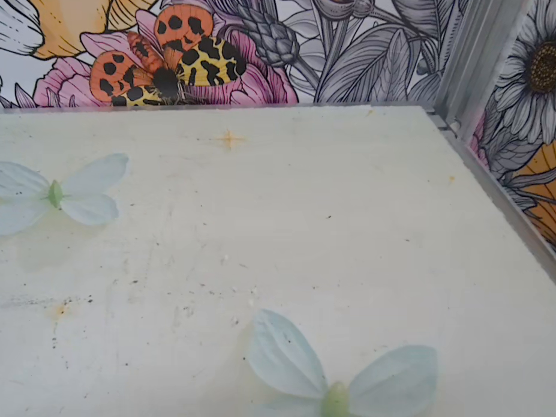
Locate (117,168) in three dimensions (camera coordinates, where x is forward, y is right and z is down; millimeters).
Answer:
(316, -126, -27)

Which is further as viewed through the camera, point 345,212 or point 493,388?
point 345,212

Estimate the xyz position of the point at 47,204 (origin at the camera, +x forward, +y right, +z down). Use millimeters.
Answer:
(282, -164, -1)

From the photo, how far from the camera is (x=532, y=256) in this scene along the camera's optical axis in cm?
27.8

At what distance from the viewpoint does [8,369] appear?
19.1cm

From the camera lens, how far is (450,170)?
0.34 meters

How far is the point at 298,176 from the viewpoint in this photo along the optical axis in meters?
0.33

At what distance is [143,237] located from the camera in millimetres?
265

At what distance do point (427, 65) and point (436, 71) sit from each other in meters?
0.01

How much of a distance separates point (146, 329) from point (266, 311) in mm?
68

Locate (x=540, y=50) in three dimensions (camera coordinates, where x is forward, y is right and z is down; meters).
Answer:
(0.372, 0.222, -0.123)

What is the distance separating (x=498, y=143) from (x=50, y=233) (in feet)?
1.34

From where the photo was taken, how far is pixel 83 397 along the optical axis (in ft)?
0.60

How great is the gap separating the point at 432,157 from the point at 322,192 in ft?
0.37

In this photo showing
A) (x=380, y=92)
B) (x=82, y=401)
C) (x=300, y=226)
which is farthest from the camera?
(x=380, y=92)

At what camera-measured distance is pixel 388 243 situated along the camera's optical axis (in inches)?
10.91

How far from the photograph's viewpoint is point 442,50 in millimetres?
443

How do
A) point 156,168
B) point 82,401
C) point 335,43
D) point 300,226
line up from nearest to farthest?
point 82,401 → point 300,226 → point 156,168 → point 335,43

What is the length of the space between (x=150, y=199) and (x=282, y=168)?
4.14 inches

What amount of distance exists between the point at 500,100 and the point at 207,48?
0.29 meters

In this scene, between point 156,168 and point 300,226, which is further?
point 156,168

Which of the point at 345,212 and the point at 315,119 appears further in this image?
the point at 315,119

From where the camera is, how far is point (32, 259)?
0.24 metres
